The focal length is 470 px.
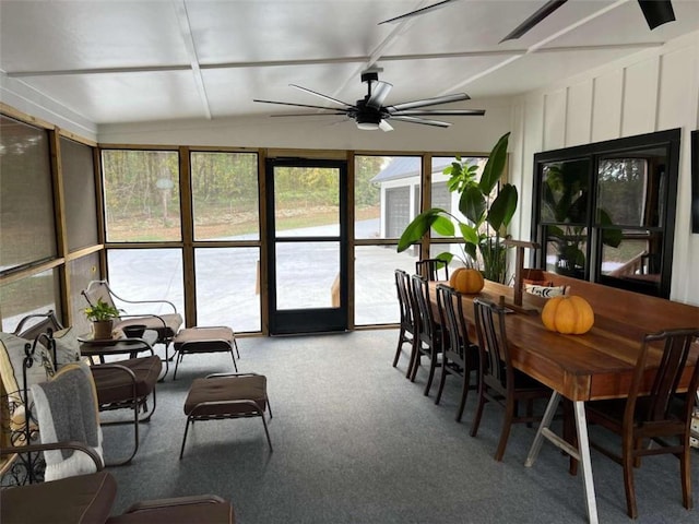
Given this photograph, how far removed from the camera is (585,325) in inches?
118

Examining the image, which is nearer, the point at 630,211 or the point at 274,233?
the point at 630,211

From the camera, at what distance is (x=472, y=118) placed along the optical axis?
6.35m

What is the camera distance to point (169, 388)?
440cm

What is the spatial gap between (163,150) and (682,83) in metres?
5.32

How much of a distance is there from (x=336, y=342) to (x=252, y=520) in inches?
132

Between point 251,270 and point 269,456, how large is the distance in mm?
3233

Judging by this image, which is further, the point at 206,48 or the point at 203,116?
the point at 203,116

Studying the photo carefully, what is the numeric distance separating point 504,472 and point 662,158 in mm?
3077

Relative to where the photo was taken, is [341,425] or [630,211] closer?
[341,425]

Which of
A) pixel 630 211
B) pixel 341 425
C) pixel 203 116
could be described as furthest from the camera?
pixel 203 116

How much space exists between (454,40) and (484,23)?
360 mm

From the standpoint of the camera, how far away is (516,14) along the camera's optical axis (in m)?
3.21

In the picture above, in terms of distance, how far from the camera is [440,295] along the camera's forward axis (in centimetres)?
392

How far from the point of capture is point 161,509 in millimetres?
1970

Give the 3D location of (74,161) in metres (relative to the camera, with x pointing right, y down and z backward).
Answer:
(-2.78, -1.02, -4.76)

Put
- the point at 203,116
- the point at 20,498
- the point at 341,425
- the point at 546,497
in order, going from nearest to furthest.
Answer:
1. the point at 20,498
2. the point at 546,497
3. the point at 341,425
4. the point at 203,116

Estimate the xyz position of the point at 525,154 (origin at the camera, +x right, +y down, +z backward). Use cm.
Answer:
(230, -141, -616)

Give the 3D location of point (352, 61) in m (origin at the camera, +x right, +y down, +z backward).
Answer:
(0.02, -1.62, -3.81)

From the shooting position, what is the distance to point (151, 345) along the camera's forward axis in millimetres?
3910

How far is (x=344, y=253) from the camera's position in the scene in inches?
246

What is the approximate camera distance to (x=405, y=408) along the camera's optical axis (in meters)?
3.89

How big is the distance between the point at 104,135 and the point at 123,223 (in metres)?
1.03
